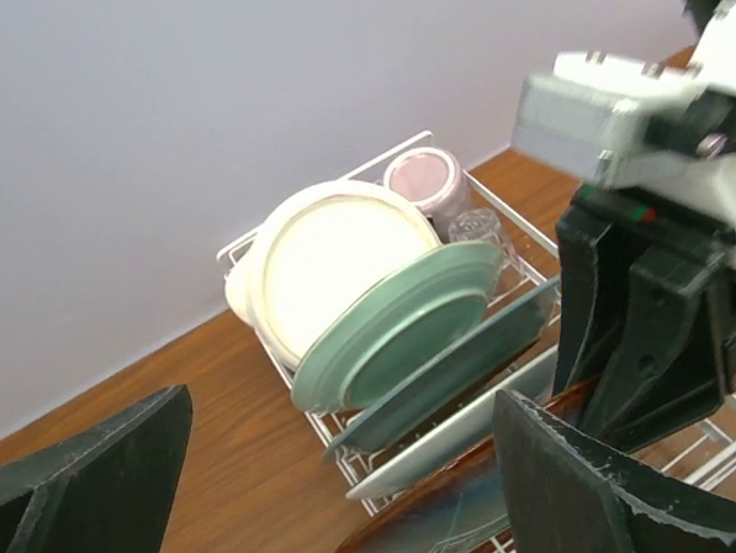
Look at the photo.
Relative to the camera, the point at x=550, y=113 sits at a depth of seventeen centimetres.
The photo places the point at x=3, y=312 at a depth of fifty-five centimetres.
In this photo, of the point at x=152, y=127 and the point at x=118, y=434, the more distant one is the point at x=152, y=127.
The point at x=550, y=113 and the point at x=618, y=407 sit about twelve centimetres from each other.
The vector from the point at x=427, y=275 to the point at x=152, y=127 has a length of thirty centimetres.
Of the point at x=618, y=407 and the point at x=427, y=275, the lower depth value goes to the point at x=618, y=407.
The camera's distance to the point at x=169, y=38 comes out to forty-seven centimetres.
